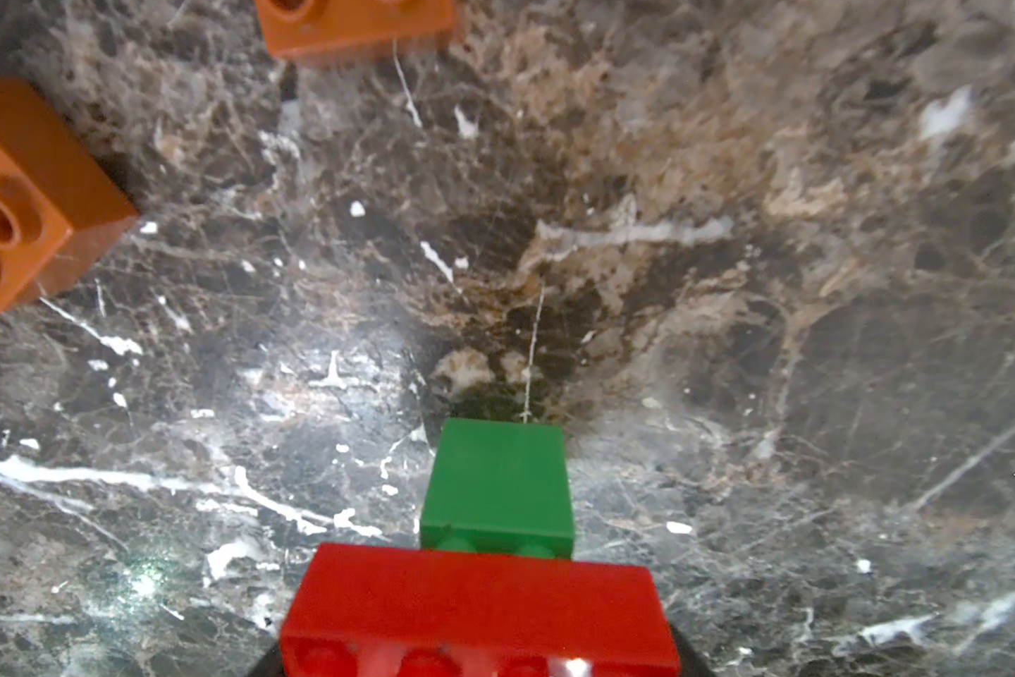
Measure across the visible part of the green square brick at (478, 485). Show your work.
Actual size ≈ 3.2 cm
Endpoints: (429, 482), (569, 493)
Size in the image = √((569 − 429)² + (493 − 482)²) = 140 px
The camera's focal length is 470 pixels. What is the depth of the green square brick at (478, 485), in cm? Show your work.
Depth = focal length × actual size ÷ size in the image = 470 × 3.2 ÷ 140 = 10.7 cm
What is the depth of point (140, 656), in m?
0.191
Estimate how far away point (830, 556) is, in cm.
14.1
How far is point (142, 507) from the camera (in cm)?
15.4
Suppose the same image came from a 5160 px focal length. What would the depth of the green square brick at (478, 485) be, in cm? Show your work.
Depth = focal length × actual size ÷ size in the image = 5160 × 3.2 ÷ 140 = 117.9 cm
